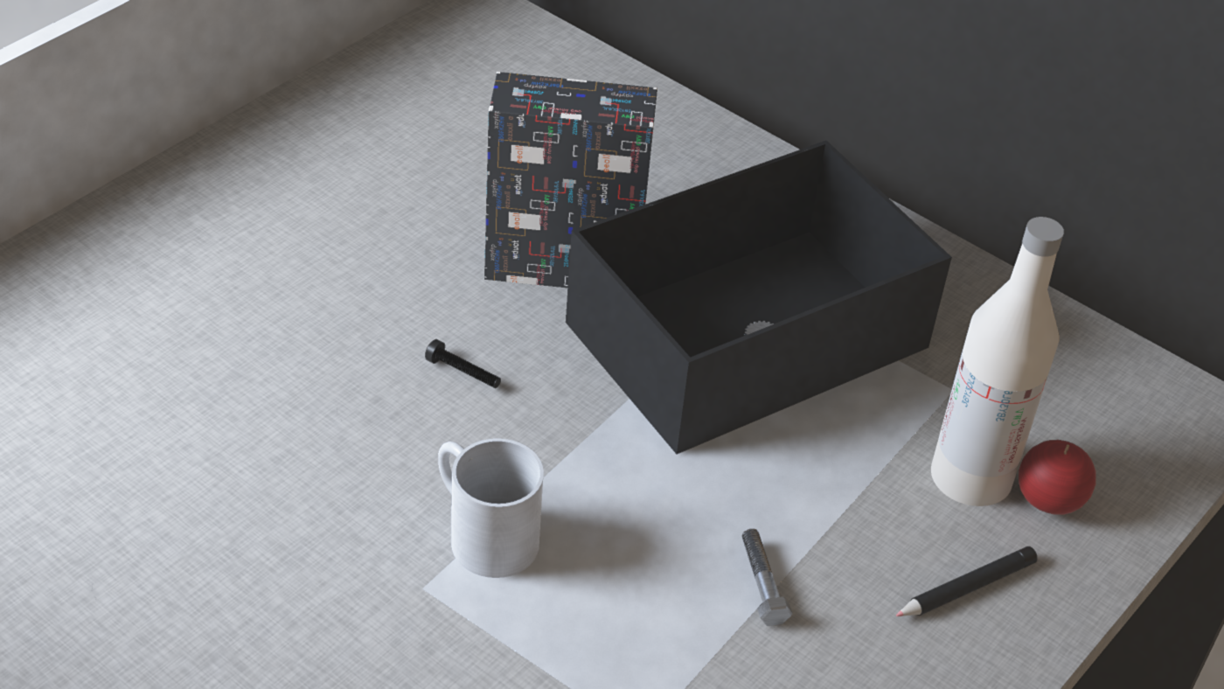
How far away from the viewer does the mug seen at (488, 525) sit? I need it in cm.
Answer:
157cm.
What's the z-distance of the box seen at (559, 168) from the camera? I need it in cm.
Answer:
178cm.
Let me know the depth of the bolt seen at (459, 364). I need it in cm.
Answer:
178cm.
